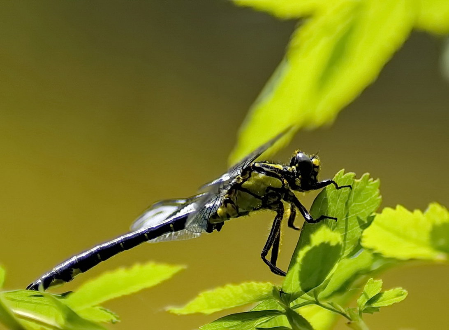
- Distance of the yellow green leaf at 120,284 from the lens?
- 8.0 centimeters
